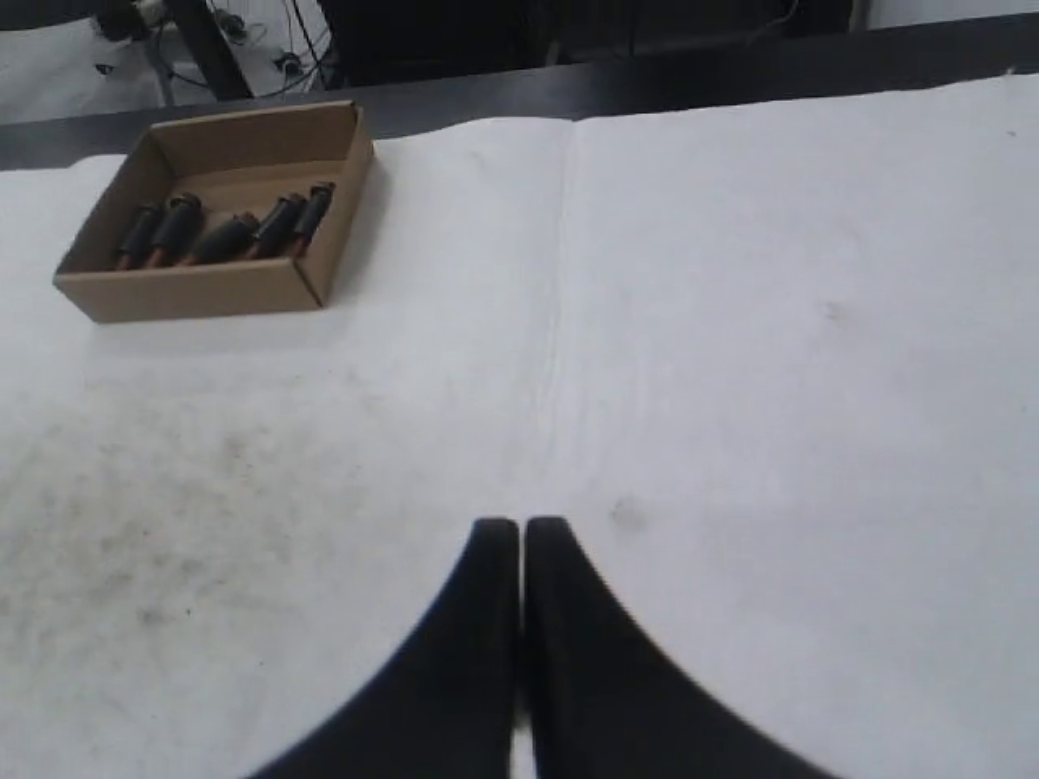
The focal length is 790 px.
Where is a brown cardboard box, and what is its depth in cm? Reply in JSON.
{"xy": [247, 158], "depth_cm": 56.5}
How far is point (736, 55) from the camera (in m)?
0.546
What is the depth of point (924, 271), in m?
0.397
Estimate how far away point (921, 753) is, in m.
0.268
